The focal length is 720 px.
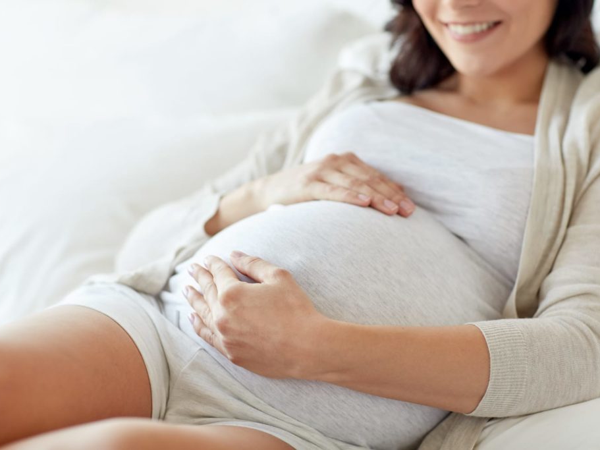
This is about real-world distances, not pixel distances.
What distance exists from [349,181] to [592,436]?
51cm

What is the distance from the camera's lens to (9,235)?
145 cm

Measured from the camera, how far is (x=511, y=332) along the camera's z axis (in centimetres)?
92

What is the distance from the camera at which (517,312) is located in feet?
3.60

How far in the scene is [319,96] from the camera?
149cm

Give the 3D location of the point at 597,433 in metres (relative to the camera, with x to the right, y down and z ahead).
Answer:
(0.36, 0.25, 0.87)

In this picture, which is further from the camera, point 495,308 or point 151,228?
point 151,228

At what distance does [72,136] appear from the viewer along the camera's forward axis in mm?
1649

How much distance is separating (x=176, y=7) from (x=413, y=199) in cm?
155

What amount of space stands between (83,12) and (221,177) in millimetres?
1031

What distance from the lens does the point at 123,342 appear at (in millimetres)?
945

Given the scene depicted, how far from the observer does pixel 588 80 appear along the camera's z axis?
1.25 m

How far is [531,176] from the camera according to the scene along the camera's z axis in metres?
1.12

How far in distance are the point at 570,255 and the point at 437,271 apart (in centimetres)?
19

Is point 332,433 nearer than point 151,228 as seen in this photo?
Yes

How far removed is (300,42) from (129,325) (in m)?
1.08

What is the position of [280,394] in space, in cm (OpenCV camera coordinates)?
(-3, 22, 92)

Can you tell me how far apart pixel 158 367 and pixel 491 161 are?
606mm

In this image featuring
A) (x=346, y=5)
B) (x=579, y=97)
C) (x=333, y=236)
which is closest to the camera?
(x=333, y=236)

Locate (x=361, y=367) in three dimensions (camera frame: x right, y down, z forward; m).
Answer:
(0.08, 0.17, 0.88)

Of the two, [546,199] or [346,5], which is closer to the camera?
[546,199]

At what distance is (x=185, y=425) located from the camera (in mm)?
816

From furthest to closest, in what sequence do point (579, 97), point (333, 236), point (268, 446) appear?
point (579, 97)
point (333, 236)
point (268, 446)
